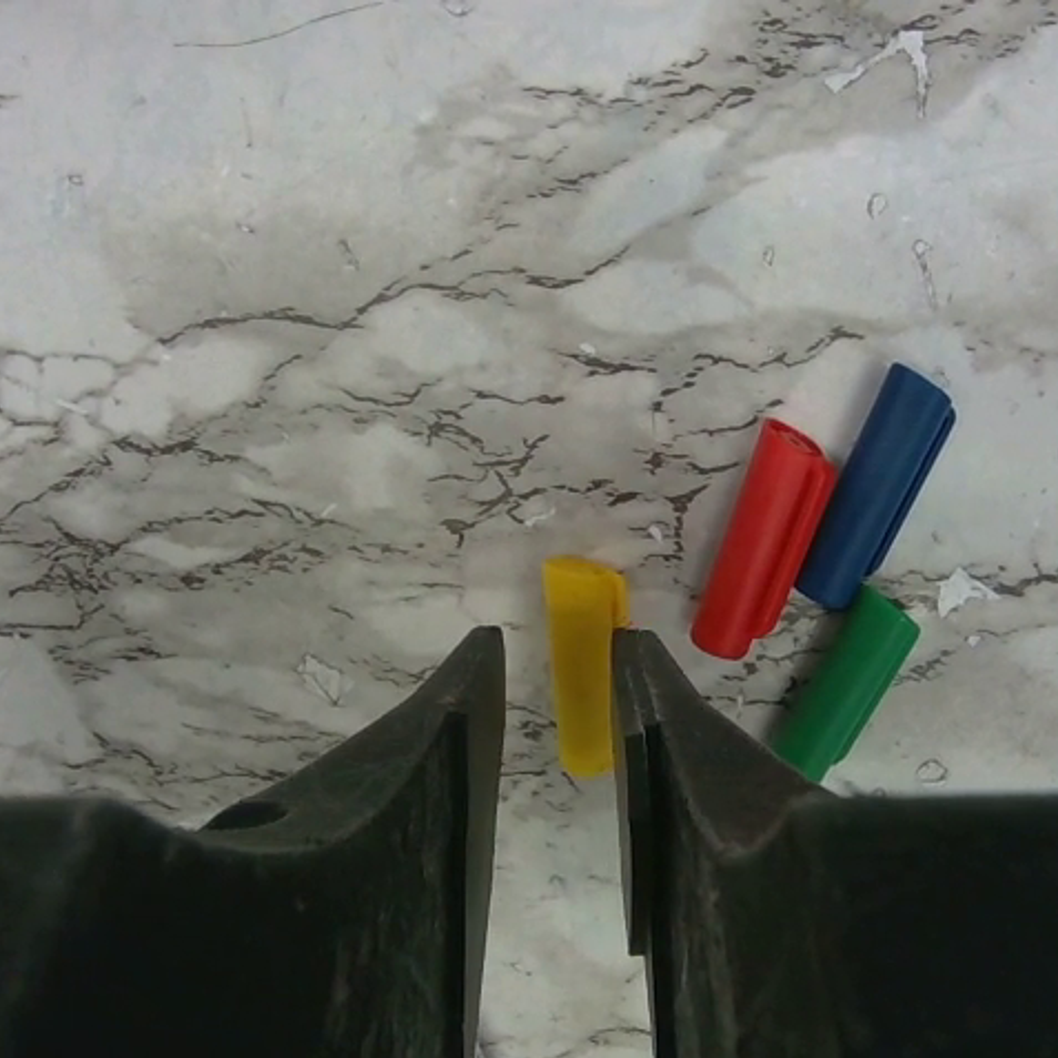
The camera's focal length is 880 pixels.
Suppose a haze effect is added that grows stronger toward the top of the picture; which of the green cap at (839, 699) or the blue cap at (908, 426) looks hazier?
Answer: the blue cap
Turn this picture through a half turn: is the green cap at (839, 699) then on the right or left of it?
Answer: left
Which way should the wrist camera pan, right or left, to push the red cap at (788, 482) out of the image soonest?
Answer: left
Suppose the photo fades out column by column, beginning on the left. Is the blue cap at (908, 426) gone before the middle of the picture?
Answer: no
